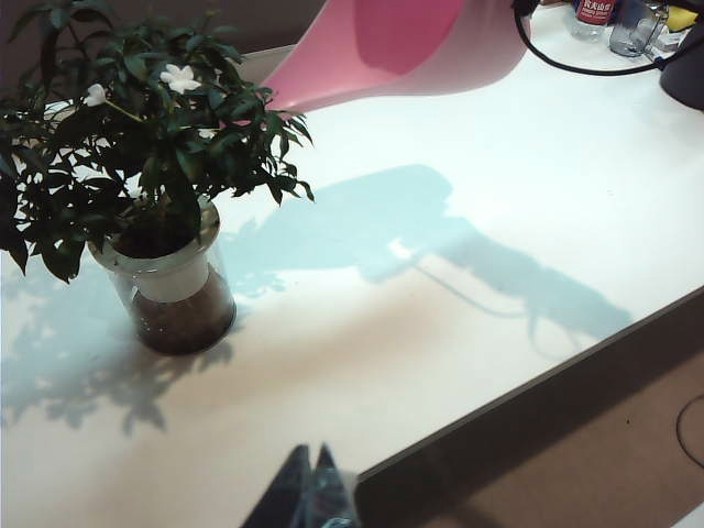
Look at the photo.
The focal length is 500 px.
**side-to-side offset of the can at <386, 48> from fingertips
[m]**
right: 0.028

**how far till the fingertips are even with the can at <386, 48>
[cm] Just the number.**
42.3

